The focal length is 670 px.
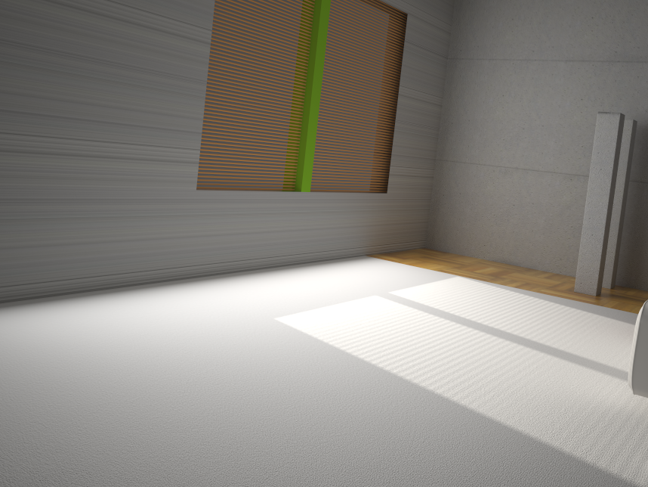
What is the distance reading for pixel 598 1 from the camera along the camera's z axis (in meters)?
6.82

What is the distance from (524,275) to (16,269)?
486 cm

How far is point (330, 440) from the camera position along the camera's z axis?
2.55 metres

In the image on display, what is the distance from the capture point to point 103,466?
2.19m

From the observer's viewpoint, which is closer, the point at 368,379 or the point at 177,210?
the point at 368,379

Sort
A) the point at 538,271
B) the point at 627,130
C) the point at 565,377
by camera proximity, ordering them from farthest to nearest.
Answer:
the point at 538,271 > the point at 627,130 > the point at 565,377

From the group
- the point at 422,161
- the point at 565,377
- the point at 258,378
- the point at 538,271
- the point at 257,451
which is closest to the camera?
the point at 257,451

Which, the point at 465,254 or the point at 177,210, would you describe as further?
the point at 465,254

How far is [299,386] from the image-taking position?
3.08m

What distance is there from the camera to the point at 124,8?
415 centimetres

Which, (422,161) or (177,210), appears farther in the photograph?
(422,161)

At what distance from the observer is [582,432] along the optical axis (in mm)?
2883

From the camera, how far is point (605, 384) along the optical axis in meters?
3.57

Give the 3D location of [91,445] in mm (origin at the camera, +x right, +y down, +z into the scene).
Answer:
(-779, 672, 2330)

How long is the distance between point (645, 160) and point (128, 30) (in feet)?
17.0

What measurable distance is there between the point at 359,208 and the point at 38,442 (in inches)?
189

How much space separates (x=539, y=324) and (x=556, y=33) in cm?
383

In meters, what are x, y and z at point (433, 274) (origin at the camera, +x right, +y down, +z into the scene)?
(1.04, 0.29, 6.35)

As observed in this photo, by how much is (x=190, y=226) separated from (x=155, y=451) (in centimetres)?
279

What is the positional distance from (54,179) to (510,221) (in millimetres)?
5129

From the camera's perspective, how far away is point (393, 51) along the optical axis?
7249mm

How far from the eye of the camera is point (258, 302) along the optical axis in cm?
454

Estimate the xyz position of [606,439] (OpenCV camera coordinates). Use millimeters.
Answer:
(1178, 815, 2828)
